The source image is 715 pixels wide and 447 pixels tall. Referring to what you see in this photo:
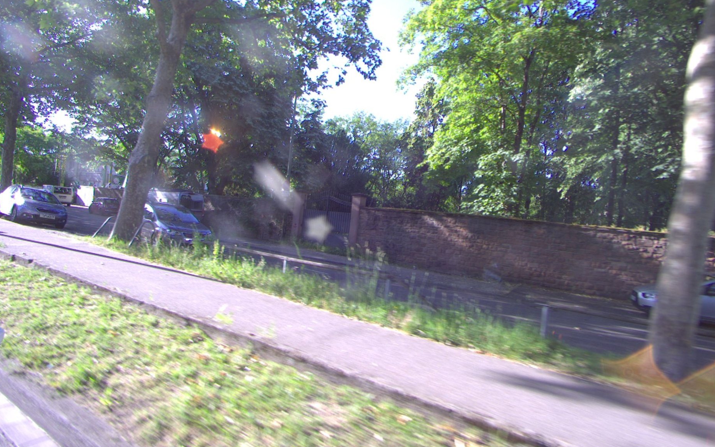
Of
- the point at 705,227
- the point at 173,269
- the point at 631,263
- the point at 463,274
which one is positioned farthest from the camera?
the point at 463,274

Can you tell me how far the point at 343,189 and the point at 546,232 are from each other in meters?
20.3

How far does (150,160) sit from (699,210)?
1194cm

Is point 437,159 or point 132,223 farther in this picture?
point 437,159

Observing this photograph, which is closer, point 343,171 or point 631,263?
point 631,263

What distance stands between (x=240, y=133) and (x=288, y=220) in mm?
13520

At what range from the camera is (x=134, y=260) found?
28.7 ft

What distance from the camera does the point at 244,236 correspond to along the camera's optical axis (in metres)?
25.5

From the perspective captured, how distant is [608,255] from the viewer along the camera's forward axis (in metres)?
13.9

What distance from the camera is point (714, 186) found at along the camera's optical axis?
4.20 metres

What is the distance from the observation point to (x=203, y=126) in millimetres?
33258

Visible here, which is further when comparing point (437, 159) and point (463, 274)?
point (437, 159)

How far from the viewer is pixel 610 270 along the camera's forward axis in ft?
45.3

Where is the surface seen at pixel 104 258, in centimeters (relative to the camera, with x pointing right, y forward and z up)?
(-554, 843, -75)

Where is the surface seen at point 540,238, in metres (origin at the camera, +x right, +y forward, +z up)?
(7.24, 15.03, -0.58)

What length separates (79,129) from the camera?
31.2m

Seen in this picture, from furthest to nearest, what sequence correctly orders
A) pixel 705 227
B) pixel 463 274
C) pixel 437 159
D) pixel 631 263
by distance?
pixel 437 159 > pixel 463 274 > pixel 631 263 > pixel 705 227

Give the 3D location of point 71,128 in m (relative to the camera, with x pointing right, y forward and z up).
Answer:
(-26.36, 35.90, 8.41)

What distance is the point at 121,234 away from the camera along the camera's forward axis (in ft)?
35.6

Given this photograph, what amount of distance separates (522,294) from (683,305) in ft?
30.6

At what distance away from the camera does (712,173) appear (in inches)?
165

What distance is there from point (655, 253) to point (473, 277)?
6337 millimetres

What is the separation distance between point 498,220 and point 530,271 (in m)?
2.32
